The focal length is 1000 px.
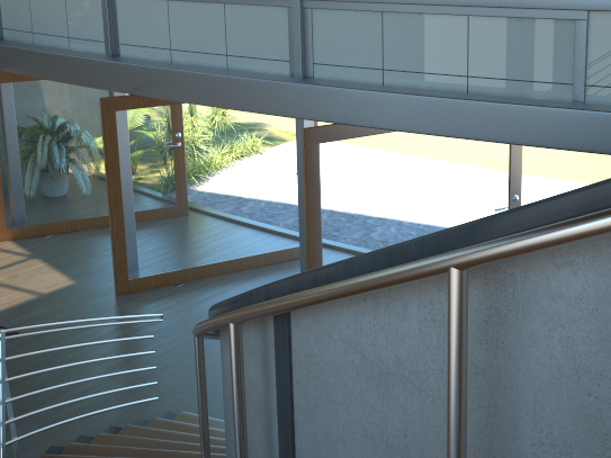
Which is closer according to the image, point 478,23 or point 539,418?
point 539,418

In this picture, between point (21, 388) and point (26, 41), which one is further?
point (26, 41)

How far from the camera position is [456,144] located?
8627mm

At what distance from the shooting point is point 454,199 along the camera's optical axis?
28.8 ft

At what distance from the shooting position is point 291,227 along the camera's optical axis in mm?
10710

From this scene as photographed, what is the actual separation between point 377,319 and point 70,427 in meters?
5.64

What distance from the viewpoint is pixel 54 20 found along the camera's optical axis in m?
10.6

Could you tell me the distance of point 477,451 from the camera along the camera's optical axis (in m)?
2.10

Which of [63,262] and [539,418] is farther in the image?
[63,262]

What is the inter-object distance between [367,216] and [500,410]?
6.35 meters

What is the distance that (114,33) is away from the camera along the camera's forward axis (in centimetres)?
991

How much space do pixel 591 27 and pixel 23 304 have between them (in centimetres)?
601

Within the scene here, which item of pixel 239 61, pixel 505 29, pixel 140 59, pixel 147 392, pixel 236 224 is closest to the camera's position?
pixel 505 29

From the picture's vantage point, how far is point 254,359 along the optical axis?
3156mm

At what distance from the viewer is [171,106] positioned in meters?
9.72

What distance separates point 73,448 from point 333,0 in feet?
13.1

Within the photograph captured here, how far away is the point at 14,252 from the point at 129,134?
2.63m

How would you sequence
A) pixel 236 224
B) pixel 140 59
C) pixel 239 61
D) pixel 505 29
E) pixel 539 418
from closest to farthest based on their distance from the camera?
1. pixel 539 418
2. pixel 505 29
3. pixel 239 61
4. pixel 140 59
5. pixel 236 224

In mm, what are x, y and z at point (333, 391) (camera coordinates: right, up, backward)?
(73, -413, -2583)

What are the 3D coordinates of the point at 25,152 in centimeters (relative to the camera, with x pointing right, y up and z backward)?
(-321, 88, -1158)

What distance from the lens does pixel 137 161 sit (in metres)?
9.71

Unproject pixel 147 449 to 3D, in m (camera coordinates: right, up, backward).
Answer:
(-0.90, -1.26, -5.87)

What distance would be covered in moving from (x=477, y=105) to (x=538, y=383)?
17.7ft
